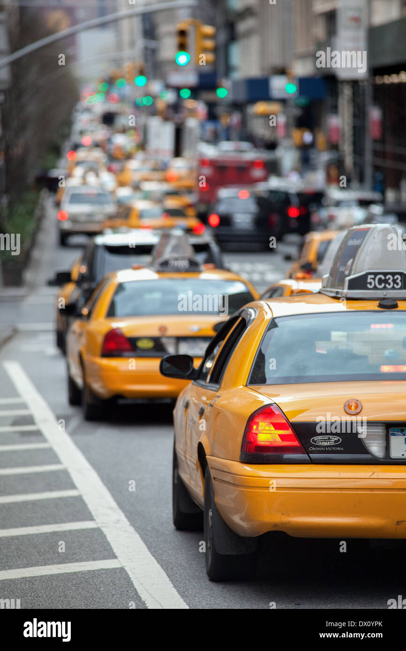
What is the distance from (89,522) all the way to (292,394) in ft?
8.63

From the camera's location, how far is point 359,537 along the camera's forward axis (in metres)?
5.77

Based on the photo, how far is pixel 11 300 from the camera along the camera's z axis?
28922 millimetres

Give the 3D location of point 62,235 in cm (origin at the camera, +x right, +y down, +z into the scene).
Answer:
(-467, -298, 4209)

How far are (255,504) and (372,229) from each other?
2.33 meters

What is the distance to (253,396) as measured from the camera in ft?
19.7

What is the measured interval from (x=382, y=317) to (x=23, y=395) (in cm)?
897

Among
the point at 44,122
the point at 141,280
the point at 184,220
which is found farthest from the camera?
the point at 44,122

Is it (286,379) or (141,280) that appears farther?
(141,280)

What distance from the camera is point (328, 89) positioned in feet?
200

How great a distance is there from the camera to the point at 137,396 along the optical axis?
1212 cm

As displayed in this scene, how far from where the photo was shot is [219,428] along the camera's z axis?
6.26 m

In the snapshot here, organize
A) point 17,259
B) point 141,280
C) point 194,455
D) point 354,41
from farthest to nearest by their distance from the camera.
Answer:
1. point 354,41
2. point 17,259
3. point 141,280
4. point 194,455

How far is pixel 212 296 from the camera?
12.6 meters

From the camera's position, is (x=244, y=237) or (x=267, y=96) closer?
(x=244, y=237)

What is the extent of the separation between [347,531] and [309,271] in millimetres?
11791

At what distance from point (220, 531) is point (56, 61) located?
56.6 metres

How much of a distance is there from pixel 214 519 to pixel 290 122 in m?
53.3

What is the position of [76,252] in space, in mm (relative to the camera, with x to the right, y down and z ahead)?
(-4063, -2344, 40844)

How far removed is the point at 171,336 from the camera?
1202cm

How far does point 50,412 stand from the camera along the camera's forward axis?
43.8 feet

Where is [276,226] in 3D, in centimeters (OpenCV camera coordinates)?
(243, -327, 4188)

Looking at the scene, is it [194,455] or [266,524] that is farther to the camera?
[194,455]
